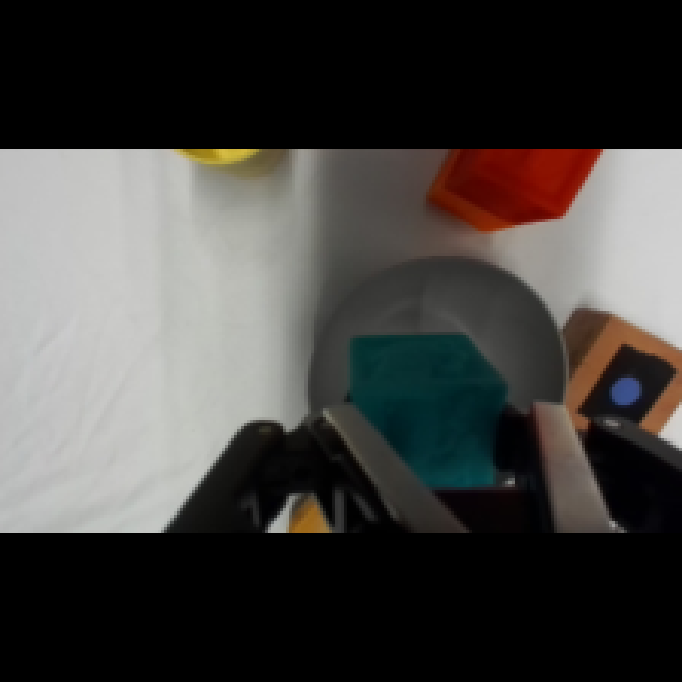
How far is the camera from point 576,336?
300mm

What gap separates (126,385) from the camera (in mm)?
307

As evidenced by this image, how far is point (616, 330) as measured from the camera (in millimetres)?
283

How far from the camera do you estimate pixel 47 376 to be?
0.304 meters

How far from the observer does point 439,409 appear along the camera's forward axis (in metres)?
0.122

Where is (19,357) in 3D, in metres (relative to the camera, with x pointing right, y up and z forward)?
(-0.263, -0.010, 0.300)

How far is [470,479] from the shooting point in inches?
5.10

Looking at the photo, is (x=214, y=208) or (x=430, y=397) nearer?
(x=430, y=397)

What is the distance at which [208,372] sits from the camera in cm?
30.7

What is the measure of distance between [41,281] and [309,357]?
219mm

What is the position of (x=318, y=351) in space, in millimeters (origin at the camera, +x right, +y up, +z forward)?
(-17, -4, 253)

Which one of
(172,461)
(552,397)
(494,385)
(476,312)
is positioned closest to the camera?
(494,385)

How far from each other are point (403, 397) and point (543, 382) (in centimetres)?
20.3

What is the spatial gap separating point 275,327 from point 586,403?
0.839 feet

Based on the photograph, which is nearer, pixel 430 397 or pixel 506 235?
pixel 430 397

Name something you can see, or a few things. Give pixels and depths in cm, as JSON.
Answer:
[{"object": "round grey bowl", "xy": [503, 312], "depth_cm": 28.0}, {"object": "teal-blue cube", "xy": [430, 409], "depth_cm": 12.1}]

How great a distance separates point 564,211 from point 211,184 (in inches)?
9.39

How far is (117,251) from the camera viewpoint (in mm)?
287
